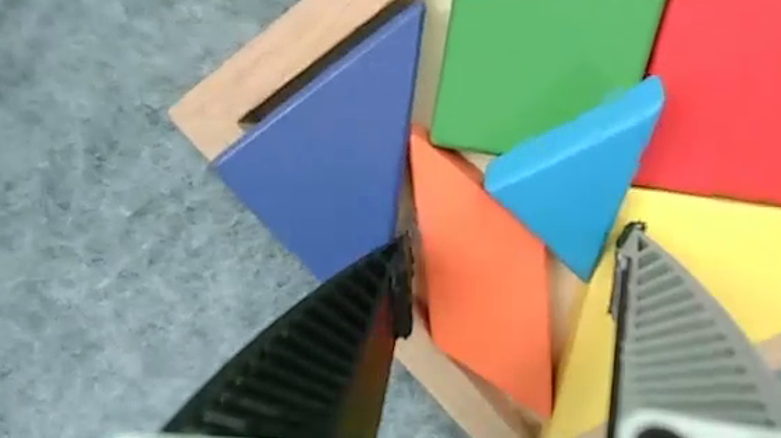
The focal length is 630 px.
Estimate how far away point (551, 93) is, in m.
0.111
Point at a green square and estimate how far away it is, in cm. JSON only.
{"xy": [543, 52], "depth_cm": 10.8}
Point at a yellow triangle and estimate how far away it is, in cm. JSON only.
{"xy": [724, 260], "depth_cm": 12.3}
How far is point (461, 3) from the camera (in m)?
0.106
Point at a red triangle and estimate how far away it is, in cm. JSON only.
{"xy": [759, 38], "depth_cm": 10.6}
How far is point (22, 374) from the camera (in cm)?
15.3
